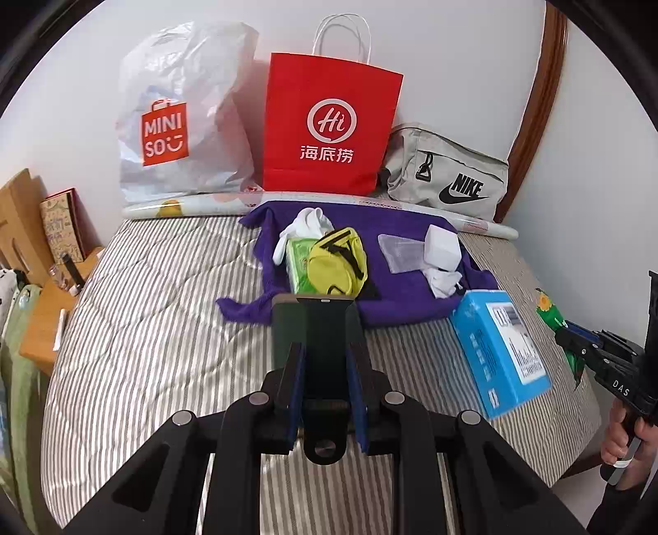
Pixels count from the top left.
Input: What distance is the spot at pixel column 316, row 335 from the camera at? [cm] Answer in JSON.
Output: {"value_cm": 12.9}
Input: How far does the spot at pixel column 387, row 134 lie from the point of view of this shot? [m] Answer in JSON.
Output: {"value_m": 0.397}
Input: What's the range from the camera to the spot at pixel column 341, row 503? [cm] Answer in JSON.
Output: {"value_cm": 15.9}
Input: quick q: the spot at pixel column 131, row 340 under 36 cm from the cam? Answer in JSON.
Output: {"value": true}
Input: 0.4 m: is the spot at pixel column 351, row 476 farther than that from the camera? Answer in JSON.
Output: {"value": false}
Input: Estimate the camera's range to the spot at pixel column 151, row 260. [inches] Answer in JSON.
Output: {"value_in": 11.9}
